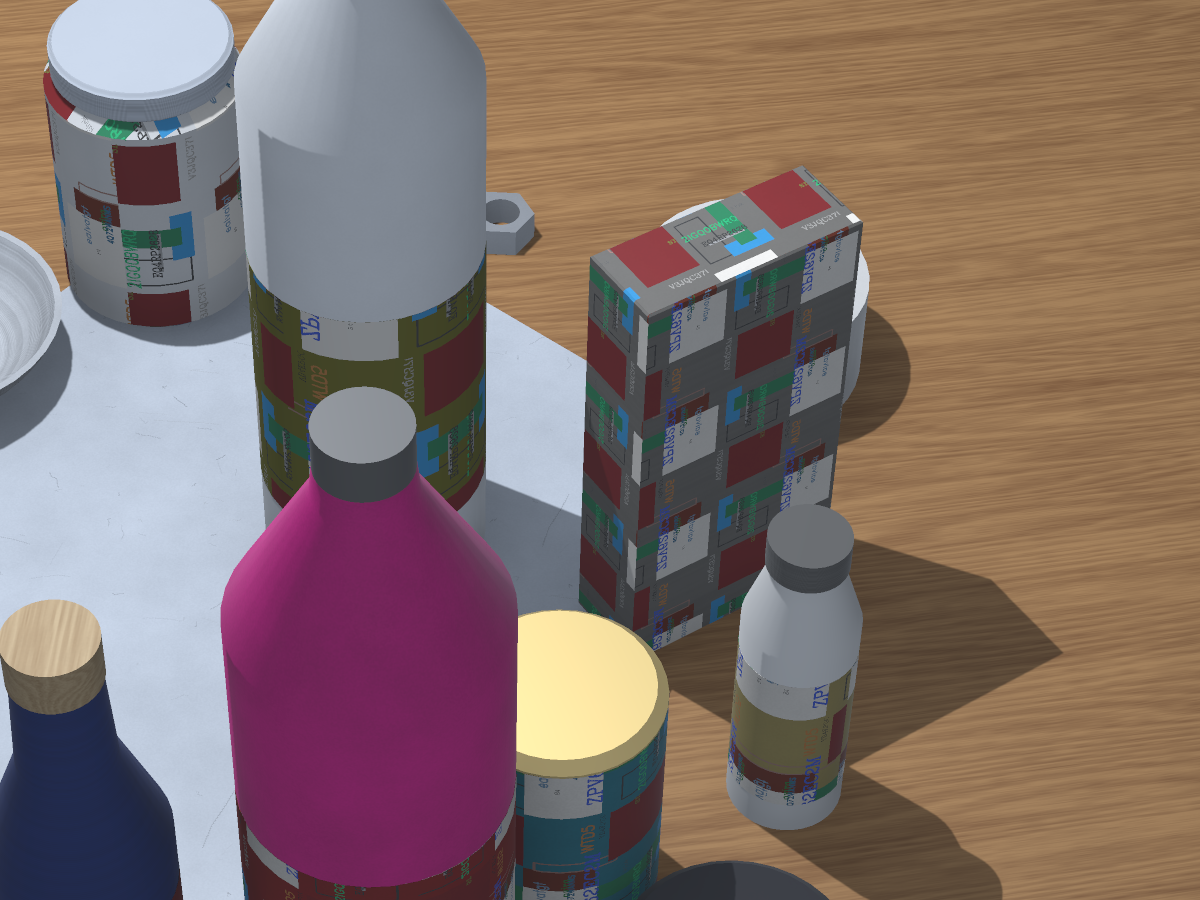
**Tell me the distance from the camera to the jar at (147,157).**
Approx. 50.9 in

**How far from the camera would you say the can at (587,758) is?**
Approx. 42.3 in

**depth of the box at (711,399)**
Approx. 45.8 in

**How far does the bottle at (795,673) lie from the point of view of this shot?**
Approx. 44.4 in

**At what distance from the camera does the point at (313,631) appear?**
Approx. 36.1 in

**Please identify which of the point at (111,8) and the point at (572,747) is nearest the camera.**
The point at (572,747)

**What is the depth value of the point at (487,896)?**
Approx. 39.9 in

